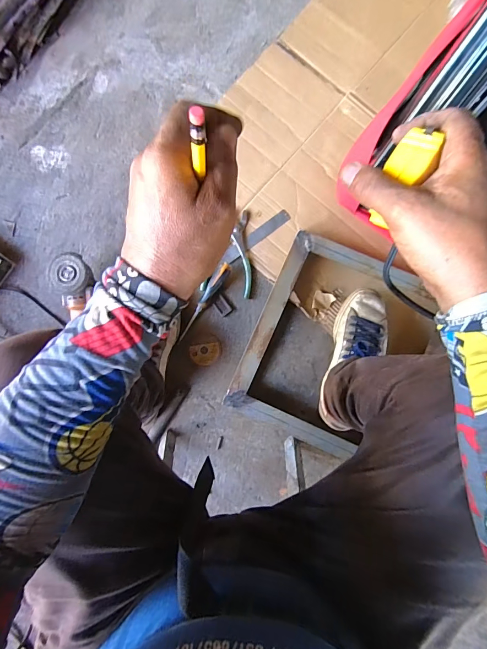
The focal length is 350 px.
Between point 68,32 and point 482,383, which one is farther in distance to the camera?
point 68,32

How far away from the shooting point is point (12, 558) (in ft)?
0.686

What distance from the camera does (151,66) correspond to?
0.798 meters

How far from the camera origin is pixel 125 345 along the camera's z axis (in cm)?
20.8

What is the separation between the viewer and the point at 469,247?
0.211 meters

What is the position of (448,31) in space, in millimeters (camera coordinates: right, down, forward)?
(358, -516, 606)

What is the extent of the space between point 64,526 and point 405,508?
0.264 m

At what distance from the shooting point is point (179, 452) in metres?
0.752

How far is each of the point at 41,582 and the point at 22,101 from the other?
0.976 metres

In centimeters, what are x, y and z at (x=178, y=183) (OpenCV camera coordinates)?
(-3.7, -8.1, 19.5)

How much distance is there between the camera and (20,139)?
0.801m

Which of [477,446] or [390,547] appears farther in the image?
[390,547]

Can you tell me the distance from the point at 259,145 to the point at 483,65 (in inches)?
17.16

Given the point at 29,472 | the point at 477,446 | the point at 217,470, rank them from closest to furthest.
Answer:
1. the point at 29,472
2. the point at 477,446
3. the point at 217,470

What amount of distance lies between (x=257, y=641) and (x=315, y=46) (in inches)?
40.74

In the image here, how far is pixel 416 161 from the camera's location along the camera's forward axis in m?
0.240

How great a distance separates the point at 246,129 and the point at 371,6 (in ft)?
1.347

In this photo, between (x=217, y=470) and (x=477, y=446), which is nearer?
(x=477, y=446)

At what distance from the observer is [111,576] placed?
322 millimetres

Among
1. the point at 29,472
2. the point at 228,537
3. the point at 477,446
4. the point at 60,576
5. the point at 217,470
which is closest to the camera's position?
the point at 29,472

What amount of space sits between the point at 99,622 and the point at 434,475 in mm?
318

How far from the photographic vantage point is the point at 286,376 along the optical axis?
75.3 cm

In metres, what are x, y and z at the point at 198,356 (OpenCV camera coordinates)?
(-0.099, 0.068, 0.753)
